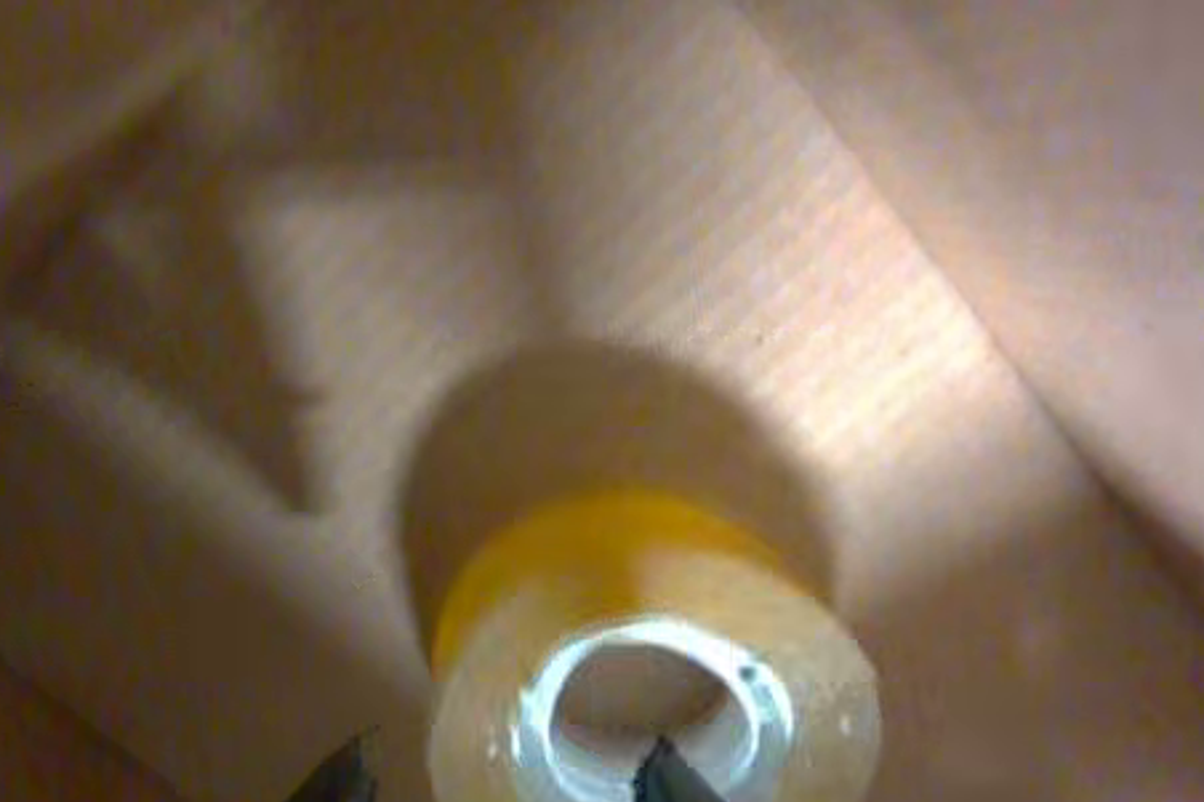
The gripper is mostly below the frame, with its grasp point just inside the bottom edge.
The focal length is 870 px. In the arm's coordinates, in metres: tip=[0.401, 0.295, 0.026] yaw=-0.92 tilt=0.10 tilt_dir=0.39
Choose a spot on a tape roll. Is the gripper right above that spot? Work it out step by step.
Tape roll: pixel (656, 718)
Where the gripper would land: (505, 736)
Error right in the image ~ 0.022 m
Error up in the image ~ -0.011 m, ignoring height (the point only appears above the landing spot because of the viewpoint)
Image right, in the arm's axes = (cos(yaw), sin(yaw)) = (cos(-0.92), sin(-0.92)) = (0.606, -0.796)
Image up, in the arm's axes = (-sin(yaw), cos(yaw)) = (0.796, 0.606)
Move = error right * image right + error up * image up = 0.022 * (0.606, -0.796) + (-0.011) * (0.796, 0.606) = (0.005, -0.024) m
Target = tip + move = (0.401, 0.295) + (0.005, -0.024) = (0.406, 0.271) m
Length of the move = sqrt(0.005**2 + (-0.024)**2) = 0.025 m
Lined up (within 0.02 m)? 0.025 >= 0.02, so no
